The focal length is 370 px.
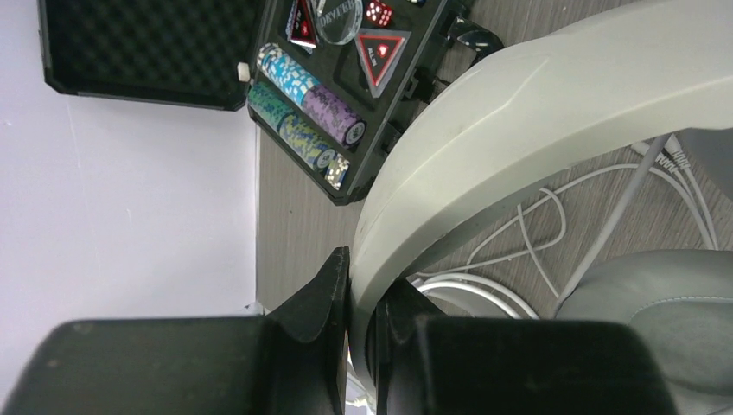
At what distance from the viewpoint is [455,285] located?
0.37 metres

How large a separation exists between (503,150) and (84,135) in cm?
52.7

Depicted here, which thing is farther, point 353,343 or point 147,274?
point 147,274

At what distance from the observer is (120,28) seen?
15.06 inches

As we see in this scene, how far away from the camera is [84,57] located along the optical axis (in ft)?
1.25

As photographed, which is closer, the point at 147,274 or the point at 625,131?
the point at 625,131

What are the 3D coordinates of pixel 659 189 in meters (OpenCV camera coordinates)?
(0.226, -0.015, 0.284)

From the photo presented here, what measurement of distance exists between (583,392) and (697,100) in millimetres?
54

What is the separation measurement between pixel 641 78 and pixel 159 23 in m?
0.47

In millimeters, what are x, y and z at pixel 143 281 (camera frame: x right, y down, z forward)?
(-337, 108, 560)

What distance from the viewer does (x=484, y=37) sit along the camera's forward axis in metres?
0.31

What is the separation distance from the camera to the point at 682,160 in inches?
10.46

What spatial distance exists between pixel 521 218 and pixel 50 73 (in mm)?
487

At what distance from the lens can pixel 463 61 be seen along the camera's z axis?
35.0 centimetres

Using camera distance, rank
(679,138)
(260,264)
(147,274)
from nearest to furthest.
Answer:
(679,138) → (147,274) → (260,264)

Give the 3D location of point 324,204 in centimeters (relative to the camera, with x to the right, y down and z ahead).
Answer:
(-5.9, -0.8, 53.2)

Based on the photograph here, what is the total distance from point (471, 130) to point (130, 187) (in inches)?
21.44

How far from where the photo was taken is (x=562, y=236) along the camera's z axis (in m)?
0.34

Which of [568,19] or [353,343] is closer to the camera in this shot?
[353,343]

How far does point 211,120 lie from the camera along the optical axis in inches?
21.88

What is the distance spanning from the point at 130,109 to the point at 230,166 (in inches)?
6.59

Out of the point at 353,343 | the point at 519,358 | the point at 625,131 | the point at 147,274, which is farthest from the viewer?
the point at 147,274

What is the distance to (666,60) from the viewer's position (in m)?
0.06
